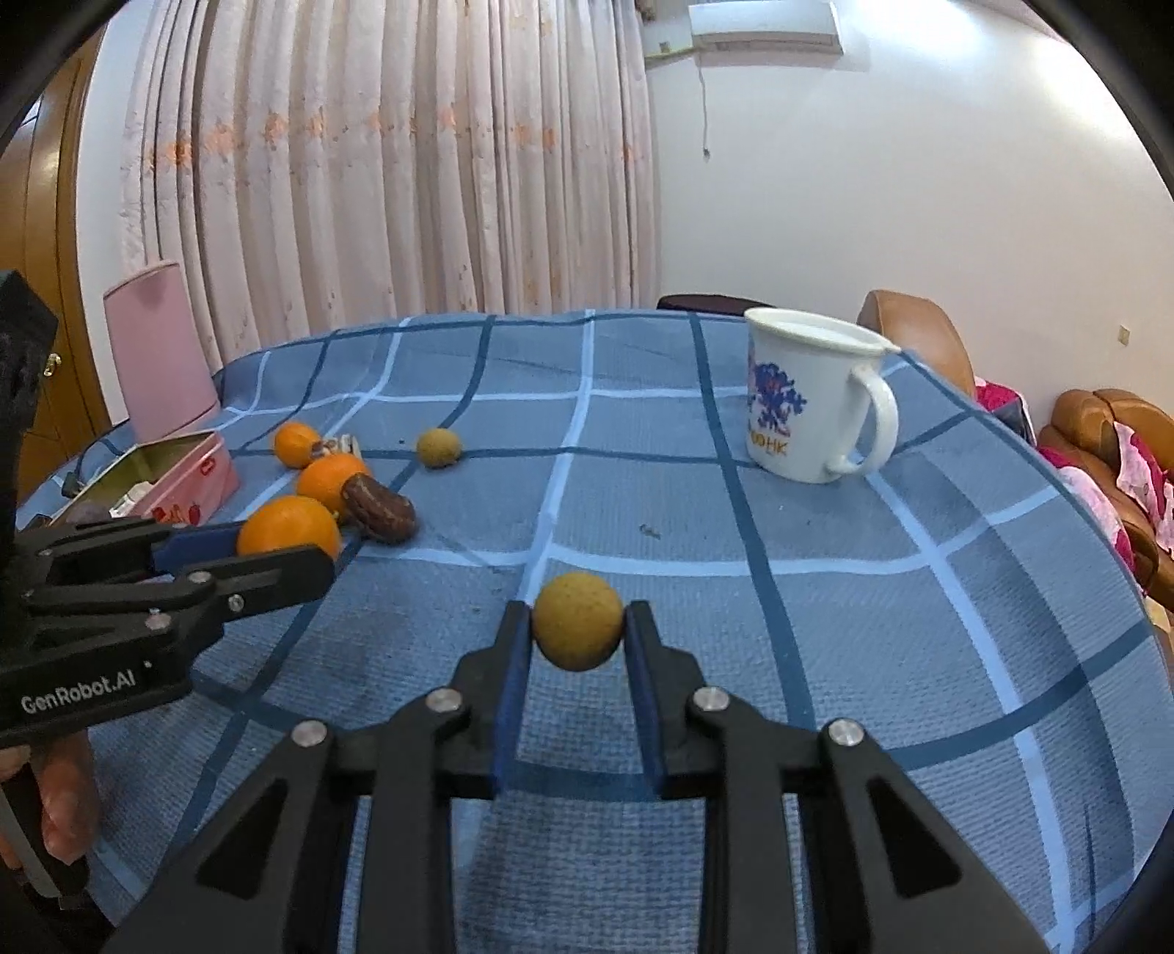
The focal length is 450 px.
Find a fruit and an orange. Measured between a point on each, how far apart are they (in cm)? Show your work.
Fruit: at (577, 617), depth ≈ 11.1 cm
Orange: at (287, 521), depth ≈ 12.8 cm
Offset in the image plane ≈ 9.9 cm
Depth offset = 12.8 - 11.1 = 1.7 cm
Distance = sqrt(offset in the image plane^2 + depth offset^2) = sqrt(9.9^2 + 1.7^2) = 10.0 cm
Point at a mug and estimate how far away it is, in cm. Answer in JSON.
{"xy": [813, 369], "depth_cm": 21.8}
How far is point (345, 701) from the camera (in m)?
0.142
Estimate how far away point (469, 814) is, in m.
0.106
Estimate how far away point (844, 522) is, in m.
0.220
